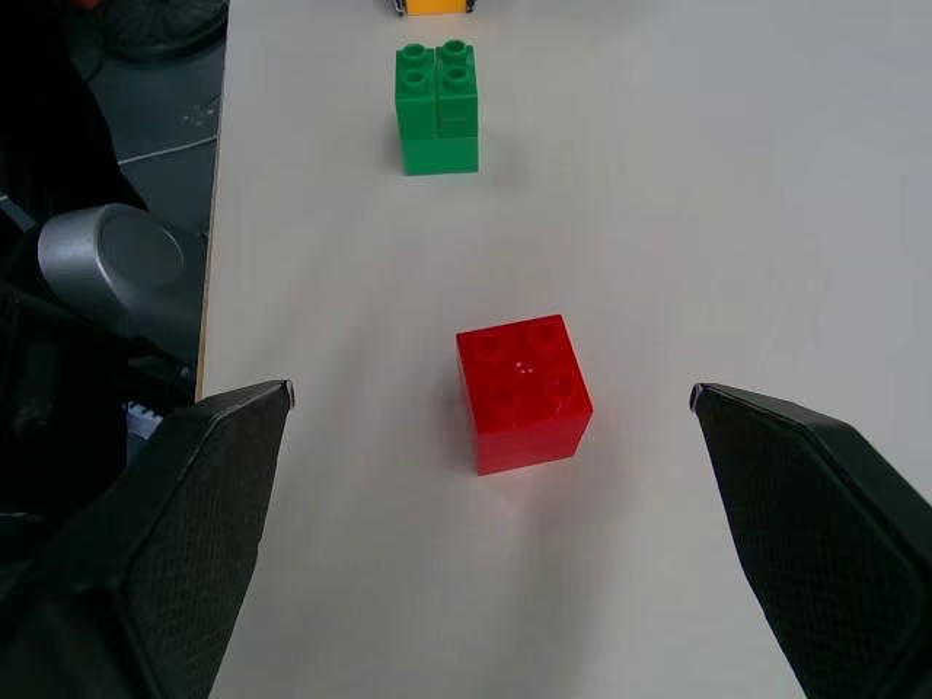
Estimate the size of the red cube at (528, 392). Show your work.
True size ~ 3.0 cm
Edge pixels: (469, 404), (583, 382)
Size in pixels = sqrt((583 - 469)**2 + (404 - 382)**2) = 116 px
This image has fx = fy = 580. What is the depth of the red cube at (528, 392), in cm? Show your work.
Depth = focal length * true size / size in pixels = 580 * 3.0 / 116 = 15.0 cm
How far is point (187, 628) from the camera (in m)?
0.06
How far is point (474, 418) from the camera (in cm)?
14.7
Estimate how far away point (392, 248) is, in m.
0.22
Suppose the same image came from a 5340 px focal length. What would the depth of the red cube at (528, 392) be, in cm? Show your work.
Depth = focal length * true size / size in pixels = 5340 * 3.0 / 116 = 138.1 cm
